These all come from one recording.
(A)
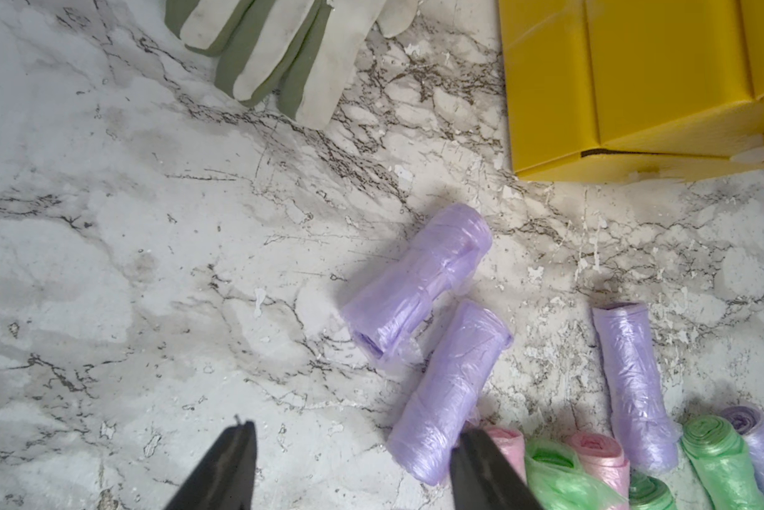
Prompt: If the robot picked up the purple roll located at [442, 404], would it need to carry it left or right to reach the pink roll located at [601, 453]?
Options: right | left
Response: right

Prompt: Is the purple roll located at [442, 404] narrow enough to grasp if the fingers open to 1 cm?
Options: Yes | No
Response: No

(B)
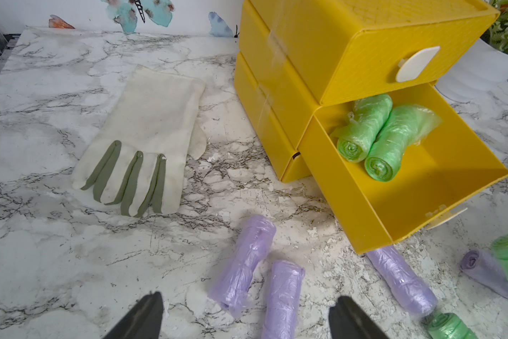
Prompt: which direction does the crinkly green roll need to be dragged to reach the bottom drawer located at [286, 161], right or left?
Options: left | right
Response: left

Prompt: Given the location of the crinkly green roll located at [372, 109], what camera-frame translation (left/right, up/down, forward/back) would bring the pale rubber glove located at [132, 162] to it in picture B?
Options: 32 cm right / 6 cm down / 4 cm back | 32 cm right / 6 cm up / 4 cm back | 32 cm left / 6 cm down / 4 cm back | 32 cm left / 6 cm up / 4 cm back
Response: 32 cm right / 6 cm up / 4 cm back

